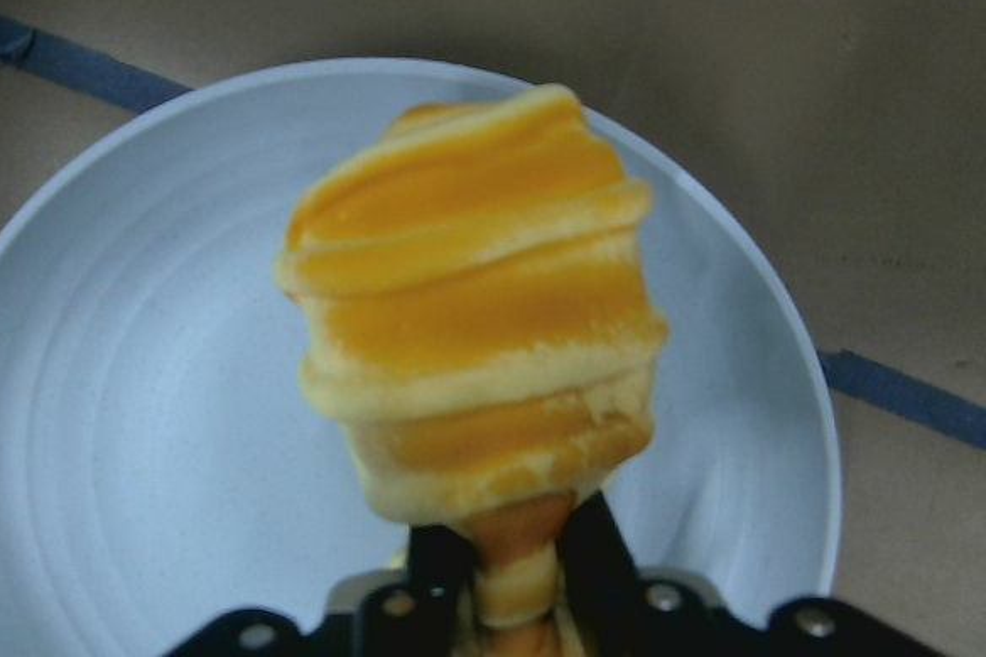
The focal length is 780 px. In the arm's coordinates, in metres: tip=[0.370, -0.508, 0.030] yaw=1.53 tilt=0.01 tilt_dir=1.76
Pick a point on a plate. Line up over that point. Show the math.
Plate: at (132, 478)
Spot straight below the gripper: (507, 536)
Gap right in the image ≈ -0.088 m
Gap up in the image ≈ 0.002 m
Image right, in the arm's axes = (cos(yaw), sin(yaw)) = (cos(1.53), sin(1.53)) = (0.041, 0.999)
Image up, in the arm's axes = (-sin(yaw), cos(yaw)) = (-0.999, 0.041)
Move = gap right · image right + gap up · image up = -0.088 · (0.041, 0.999) + 0.002 · (-0.999, 0.041) = (-0.006, -0.088) m
Goal = tip + move = (0.370, -0.508) + (-0.006, -0.088) = (0.364, -0.596) m
Distance to move = √((-0.006)² + (-0.088)²) = 0.088 m
Lined up already (within 0.02 m)? 0.088 ≥ 0.02, so no
